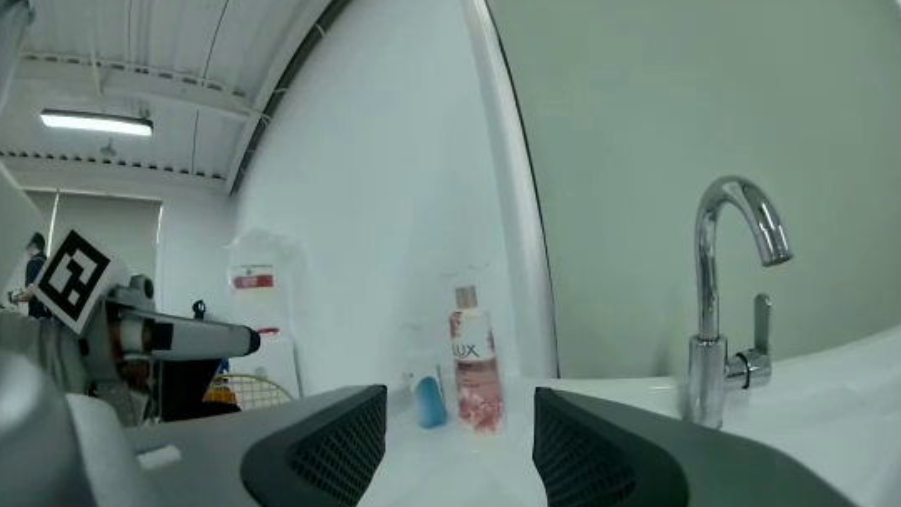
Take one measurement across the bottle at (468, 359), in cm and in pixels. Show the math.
True size ≈ 5.9 cm
Edge pixels: (454, 361), (495, 356)
Size in the image = √((495 - 454)² + (361 - 356)²) = 41 px
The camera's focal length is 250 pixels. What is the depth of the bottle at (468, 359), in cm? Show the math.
Depth = focal length · true size / size in the image = 250 · 5.9 / 41 = 36.0 cm
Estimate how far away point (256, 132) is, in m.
1.963
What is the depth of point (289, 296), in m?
1.024
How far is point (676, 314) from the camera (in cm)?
36.8
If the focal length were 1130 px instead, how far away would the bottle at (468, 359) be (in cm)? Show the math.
Depth = focal length · true size / size in the image = 1130 · 5.9 / 41 = 162.6 cm
